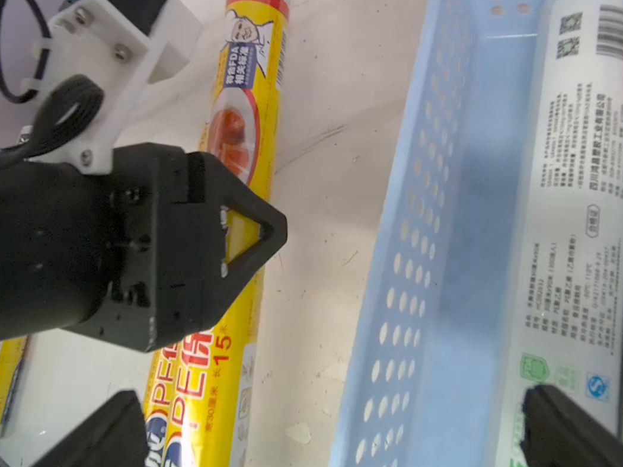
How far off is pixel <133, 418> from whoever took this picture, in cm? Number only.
10.1
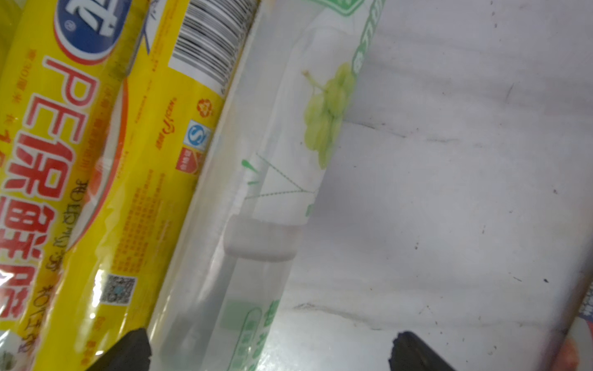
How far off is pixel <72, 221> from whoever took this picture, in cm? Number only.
10.5
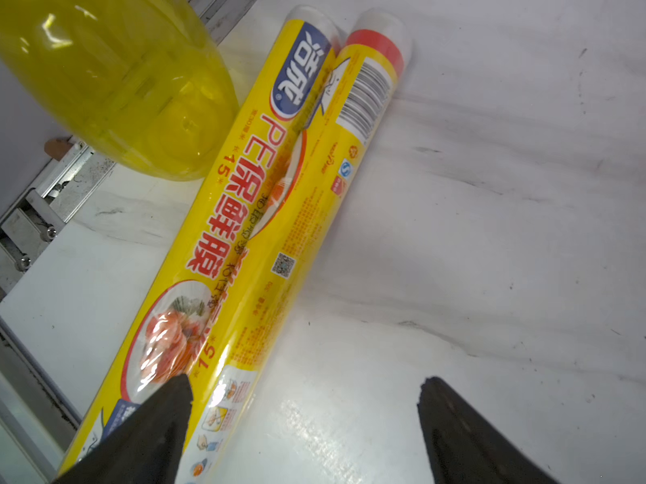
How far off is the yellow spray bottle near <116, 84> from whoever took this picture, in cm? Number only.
11.2
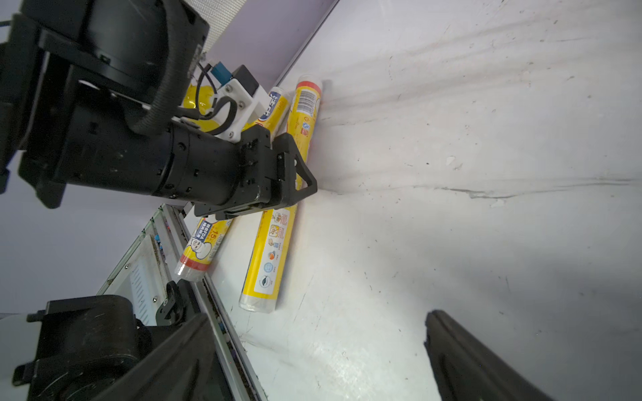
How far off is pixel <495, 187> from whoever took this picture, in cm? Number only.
19.6
